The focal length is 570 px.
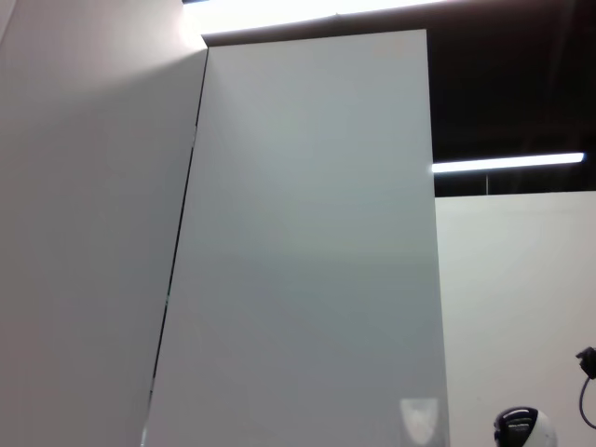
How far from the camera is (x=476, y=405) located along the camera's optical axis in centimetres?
275.0

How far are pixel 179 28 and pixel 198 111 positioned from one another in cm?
14.0

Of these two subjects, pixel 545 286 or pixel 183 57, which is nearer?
pixel 183 57

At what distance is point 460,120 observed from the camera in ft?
11.85

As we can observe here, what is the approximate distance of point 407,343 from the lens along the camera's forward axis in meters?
0.75

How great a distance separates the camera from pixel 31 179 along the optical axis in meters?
0.59

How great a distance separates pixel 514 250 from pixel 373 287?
8.332ft

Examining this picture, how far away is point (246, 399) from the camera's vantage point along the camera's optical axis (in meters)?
0.76

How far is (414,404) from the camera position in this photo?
0.72 meters

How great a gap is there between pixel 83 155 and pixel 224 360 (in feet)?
1.09

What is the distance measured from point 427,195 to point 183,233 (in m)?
0.38

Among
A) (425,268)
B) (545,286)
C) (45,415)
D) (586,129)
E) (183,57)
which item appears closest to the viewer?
(45,415)

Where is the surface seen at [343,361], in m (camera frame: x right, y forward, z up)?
(0.069, 0.758, -0.182)

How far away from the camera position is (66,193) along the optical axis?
0.64 metres

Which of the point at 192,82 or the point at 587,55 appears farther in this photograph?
the point at 587,55

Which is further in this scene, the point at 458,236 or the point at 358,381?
the point at 458,236

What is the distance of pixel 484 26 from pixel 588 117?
0.99 meters

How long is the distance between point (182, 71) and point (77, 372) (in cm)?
53.2

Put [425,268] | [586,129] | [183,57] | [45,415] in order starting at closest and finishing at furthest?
[45,415]
[425,268]
[183,57]
[586,129]

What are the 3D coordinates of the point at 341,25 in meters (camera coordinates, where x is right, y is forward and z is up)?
(0.264, 3.014, 1.059)

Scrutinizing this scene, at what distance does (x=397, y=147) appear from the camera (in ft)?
2.93

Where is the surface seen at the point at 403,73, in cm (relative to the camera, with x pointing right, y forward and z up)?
(18.9, 95.8, 25.7)

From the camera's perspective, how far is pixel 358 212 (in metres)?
0.85
